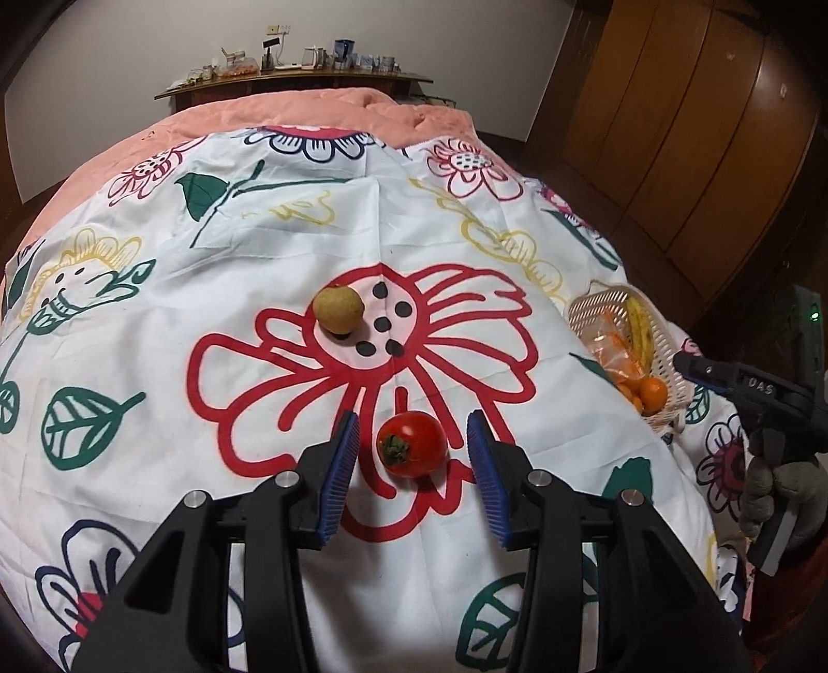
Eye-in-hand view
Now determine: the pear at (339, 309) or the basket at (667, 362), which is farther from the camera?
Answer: The basket.
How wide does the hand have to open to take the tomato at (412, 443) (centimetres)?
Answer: 2.8 centimetres.
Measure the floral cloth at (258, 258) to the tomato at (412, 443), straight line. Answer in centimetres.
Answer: 15.6 centimetres.
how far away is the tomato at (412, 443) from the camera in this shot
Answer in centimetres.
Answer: 11.8 centimetres.
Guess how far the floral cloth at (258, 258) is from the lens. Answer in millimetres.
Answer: 190 millimetres.
